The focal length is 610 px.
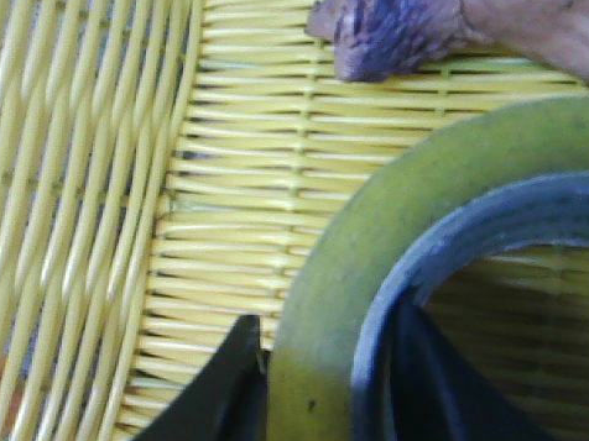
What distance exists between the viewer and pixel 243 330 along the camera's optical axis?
10.6 cm

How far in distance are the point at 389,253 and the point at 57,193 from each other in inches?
3.74

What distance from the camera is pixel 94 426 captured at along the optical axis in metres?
0.159

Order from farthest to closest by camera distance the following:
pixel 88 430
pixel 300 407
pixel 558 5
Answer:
pixel 88 430
pixel 558 5
pixel 300 407

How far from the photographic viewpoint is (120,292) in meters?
0.163

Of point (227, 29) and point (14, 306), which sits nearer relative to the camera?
point (14, 306)

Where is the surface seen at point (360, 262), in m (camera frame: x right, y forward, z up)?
(0.010, 0.096, -0.007)

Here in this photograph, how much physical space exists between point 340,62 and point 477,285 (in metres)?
0.066

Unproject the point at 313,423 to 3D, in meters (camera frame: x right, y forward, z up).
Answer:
(0.003, 0.091, -0.030)

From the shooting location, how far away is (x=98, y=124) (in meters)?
0.161

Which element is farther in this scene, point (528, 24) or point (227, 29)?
point (227, 29)

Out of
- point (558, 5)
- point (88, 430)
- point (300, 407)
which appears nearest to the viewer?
point (300, 407)

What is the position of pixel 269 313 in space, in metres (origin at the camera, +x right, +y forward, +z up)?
(-0.007, 0.161, -0.024)

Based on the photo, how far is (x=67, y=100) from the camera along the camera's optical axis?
155 millimetres

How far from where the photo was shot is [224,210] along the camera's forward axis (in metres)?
0.169

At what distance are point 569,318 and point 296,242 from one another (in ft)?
0.229

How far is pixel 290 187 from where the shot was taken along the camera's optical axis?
16.6 cm

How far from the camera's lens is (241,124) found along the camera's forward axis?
6.78 inches

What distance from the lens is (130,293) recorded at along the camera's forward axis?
0.540 ft

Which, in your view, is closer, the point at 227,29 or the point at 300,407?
the point at 300,407

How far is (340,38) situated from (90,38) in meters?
0.064

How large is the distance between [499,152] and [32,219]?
0.110 metres

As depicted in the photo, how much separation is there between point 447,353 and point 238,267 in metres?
0.083
